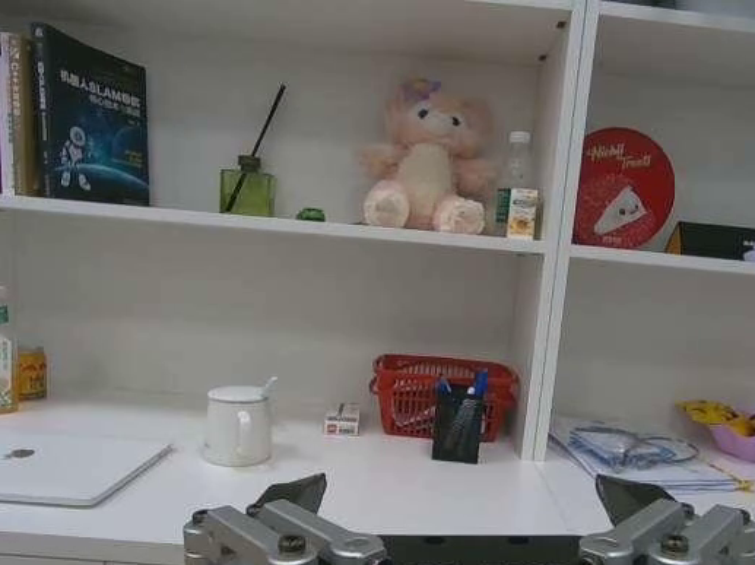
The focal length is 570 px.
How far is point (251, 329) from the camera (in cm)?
111.9
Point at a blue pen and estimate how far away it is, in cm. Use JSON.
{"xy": [476, 384], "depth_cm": 90.1}
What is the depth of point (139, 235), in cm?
108.7
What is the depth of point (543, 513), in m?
0.73
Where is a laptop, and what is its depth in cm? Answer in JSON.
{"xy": [54, 467], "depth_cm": 70.0}
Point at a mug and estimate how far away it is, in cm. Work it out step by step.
Position in the image: (240, 425)
Endpoints: (237, 466), (240, 386)
Apparent span = sqrt((240 - 237)**2 + (466 - 386)**2) = 80 px
Actual span ~ 11.2 cm
Distance = focal length * actual span / apparent span = 570 * 11.2 / 80 = 79.8 cm
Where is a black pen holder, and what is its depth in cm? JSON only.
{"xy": [457, 427], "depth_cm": 87.7}
